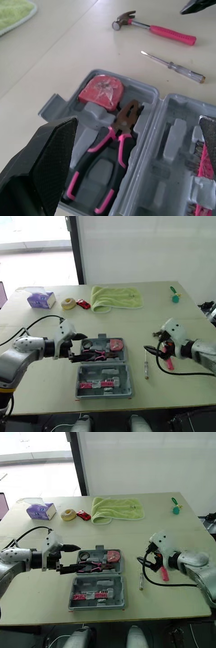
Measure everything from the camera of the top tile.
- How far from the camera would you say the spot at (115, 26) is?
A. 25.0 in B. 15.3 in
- B
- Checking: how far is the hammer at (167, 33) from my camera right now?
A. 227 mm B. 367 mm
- B
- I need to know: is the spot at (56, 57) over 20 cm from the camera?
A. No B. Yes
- B
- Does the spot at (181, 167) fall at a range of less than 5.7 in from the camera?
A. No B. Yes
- A
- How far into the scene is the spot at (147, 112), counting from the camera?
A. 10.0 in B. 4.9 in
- A
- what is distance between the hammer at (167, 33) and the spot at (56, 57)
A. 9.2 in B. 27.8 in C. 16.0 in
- A
